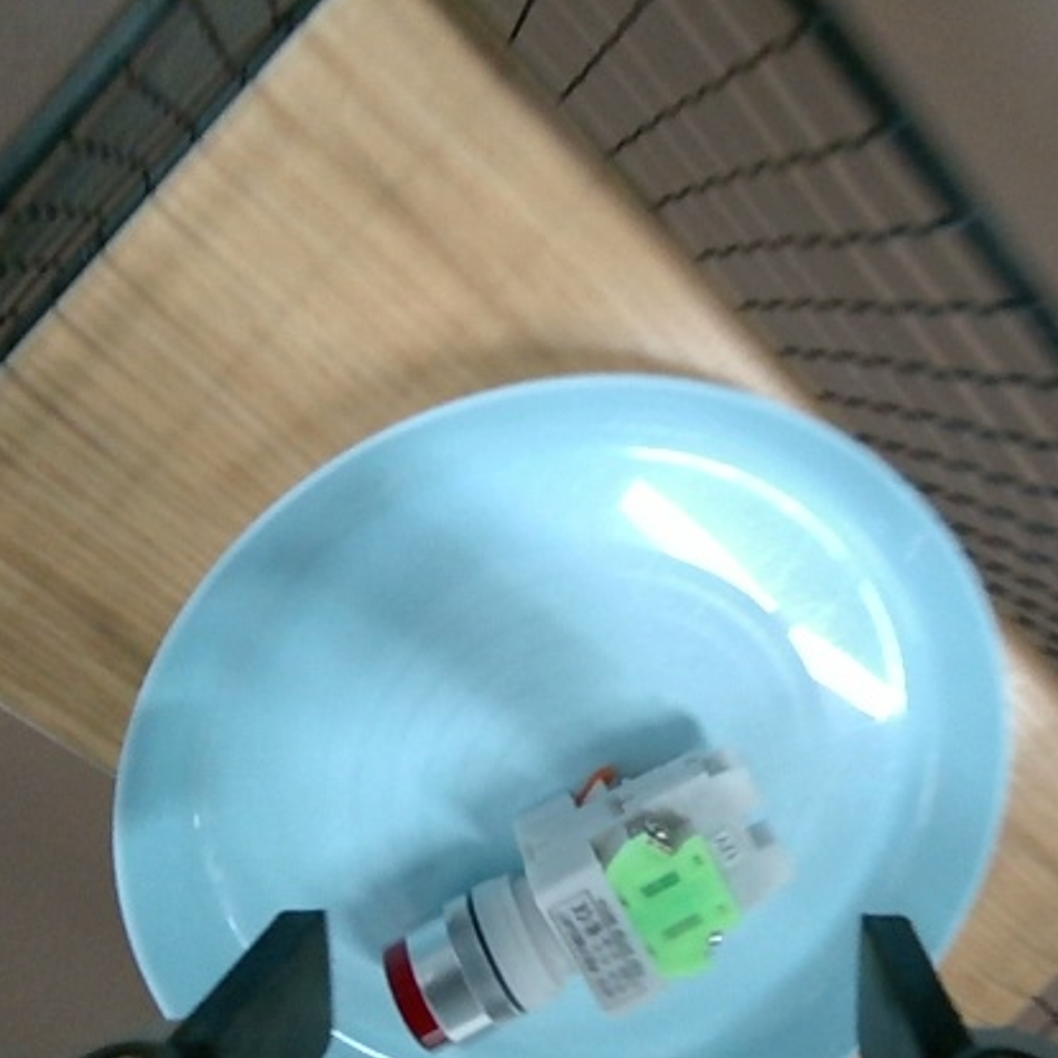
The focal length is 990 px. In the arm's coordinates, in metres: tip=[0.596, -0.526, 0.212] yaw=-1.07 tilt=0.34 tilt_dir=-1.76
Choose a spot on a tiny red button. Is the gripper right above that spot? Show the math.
Tiny red button: pixel (572, 919)
Spot straight below the gripper: (558, 871)
Gap right in the picture ≈ 0.001 m
Gap up in the picture ≈ -0.010 m
Picture right, in the arm's axes = (cos(yaw), sin(yaw)) = (cos(-1.07), sin(-1.07)) = (0.480, -0.877)
Picture up, in the arm's axes = (-sin(yaw), cos(yaw)) = (0.877, 0.480)
Move = gap right · picture right + gap up · picture up = 0.001 · (0.480, -0.877) + (-0.010) · (0.877, 0.480) = (-0.008, -0.006) m
New position = tip + move = (0.596, -0.526) + (-0.008, -0.006) = (0.588, -0.532) m
Distance to move = √((-0.008)² + (-0.006)²) = 0.010 m
Lined up (within 0.02 m)? 0.010 < 0.02, so yes
